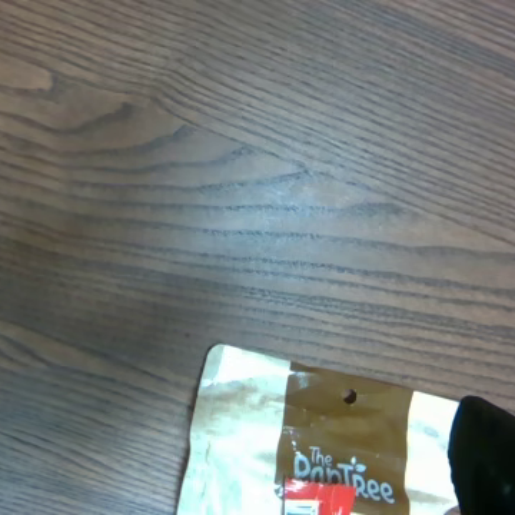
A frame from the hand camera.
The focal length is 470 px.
I need to line up with the packet at (302, 422). How far sideways? A rough figure will do. Don't use digits.
right: fifty-six millimetres
how far is the packet at (302, 422) in front of gripper along the direction its pointing
A rough figure will do. Don't use digits.
one hundred twelve millimetres
